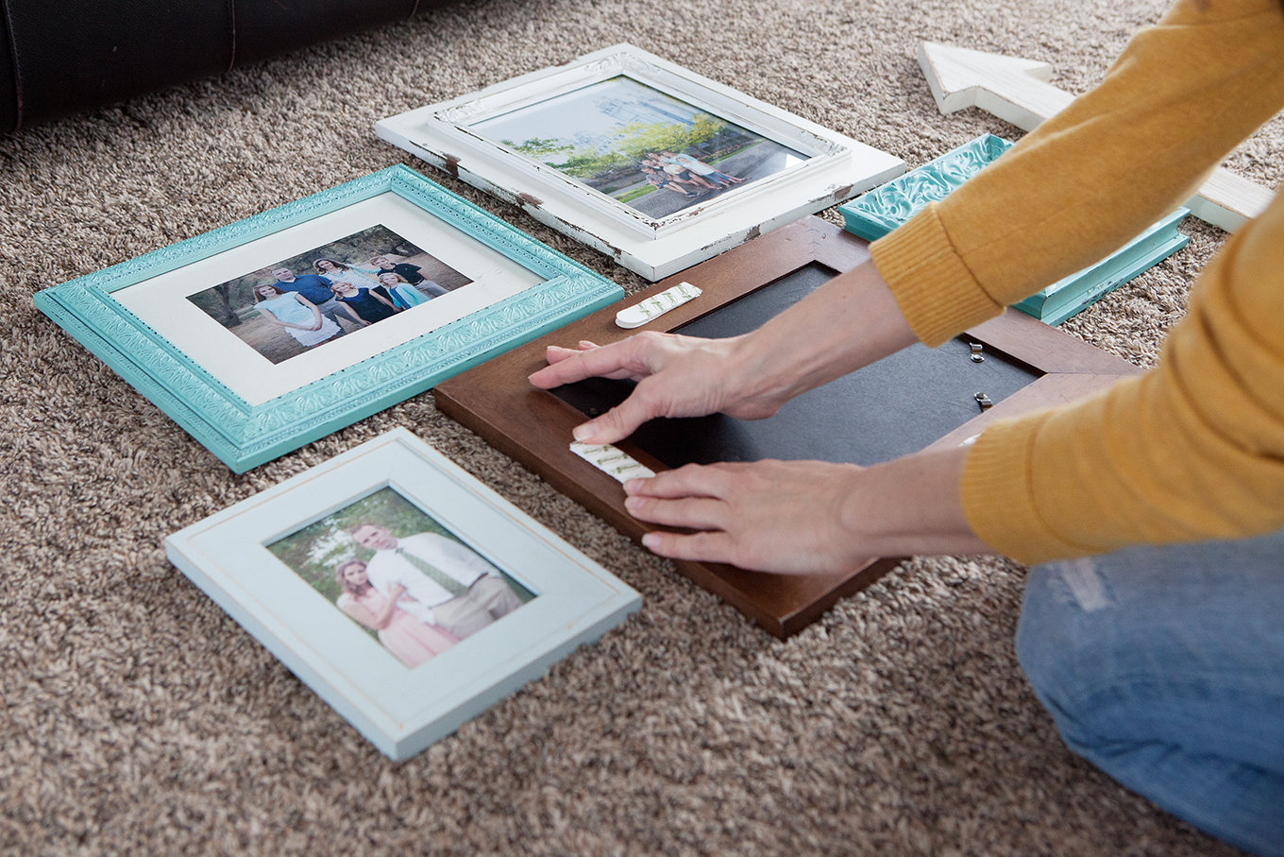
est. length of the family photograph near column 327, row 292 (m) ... 0.19
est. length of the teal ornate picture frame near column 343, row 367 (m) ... 0.38
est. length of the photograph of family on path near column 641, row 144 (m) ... 0.28
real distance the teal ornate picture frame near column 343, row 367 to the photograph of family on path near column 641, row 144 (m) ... 0.38
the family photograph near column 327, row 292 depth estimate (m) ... 1.22
